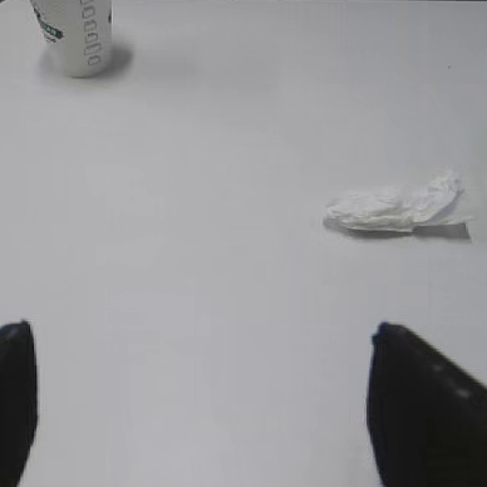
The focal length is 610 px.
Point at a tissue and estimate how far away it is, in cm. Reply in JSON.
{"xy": [383, 208], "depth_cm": 44.1}
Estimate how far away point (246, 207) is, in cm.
47.2
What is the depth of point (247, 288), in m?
0.421
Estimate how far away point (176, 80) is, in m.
0.585
